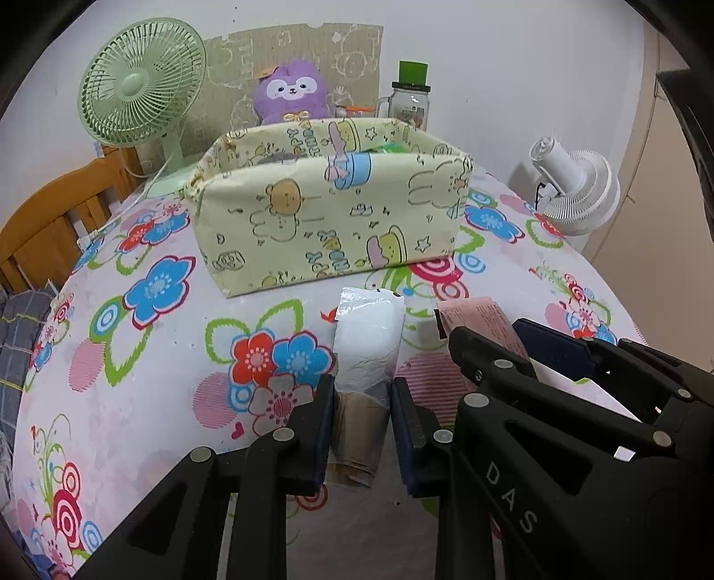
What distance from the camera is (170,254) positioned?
0.241m

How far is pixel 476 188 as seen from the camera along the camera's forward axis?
36.0 centimetres

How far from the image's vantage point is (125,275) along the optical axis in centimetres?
21.9

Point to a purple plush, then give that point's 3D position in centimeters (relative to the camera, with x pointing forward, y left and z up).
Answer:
[290, 92], at (35.3, 12.1, 38.4)

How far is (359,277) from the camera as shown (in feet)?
0.715

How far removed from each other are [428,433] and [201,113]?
66.0 cm

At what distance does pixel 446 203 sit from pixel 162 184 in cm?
45.8

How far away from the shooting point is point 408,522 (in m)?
0.107

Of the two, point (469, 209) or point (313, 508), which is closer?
point (313, 508)

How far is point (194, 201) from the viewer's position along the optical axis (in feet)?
0.414

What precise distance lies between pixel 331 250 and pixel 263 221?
5.3 cm

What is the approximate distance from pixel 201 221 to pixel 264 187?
44 mm

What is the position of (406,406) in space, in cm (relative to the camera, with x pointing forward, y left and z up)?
(9.0, -1.6, -3.3)

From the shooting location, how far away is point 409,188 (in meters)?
0.166

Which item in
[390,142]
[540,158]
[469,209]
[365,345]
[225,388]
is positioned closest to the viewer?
[365,345]

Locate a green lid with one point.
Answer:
[413,73]

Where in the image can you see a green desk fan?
[139,89]

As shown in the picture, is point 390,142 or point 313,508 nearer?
point 313,508

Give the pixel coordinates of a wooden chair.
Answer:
[49, 223]

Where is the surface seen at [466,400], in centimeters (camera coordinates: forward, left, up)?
(6.8, -2.9, -2.4)

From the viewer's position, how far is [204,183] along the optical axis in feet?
0.403
